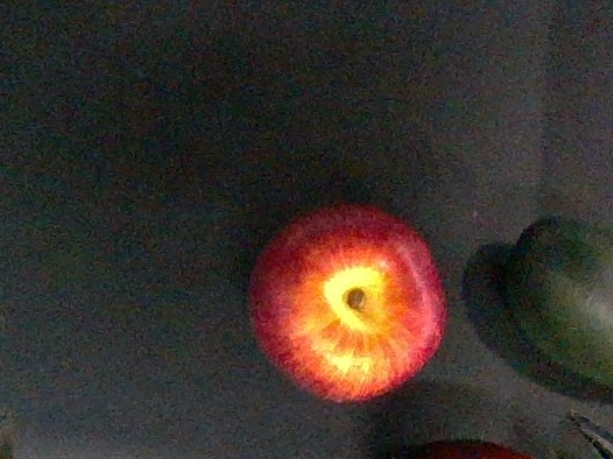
(1) If you removed whichever of the dark green fruit near [602, 305] or the apple is further left in the image, which would remain?
[A] the dark green fruit [B] the apple
Solution: [A] the dark green fruit
(2) To shift a zoomed-in viewing window from the dark green fruit near [602, 305] over to the apple, would the window move left or right?
[A] left [B] right
Solution: [A] left
